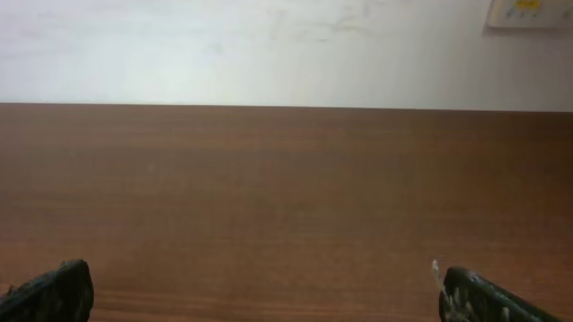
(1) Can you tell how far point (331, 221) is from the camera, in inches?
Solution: 14.8in
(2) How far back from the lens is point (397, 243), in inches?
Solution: 13.9in
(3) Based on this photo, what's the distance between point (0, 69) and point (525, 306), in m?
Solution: 0.754m
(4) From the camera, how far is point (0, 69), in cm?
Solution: 57.9cm
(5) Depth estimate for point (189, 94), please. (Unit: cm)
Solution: 61.3cm
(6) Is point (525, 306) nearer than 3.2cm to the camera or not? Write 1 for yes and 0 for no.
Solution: 0
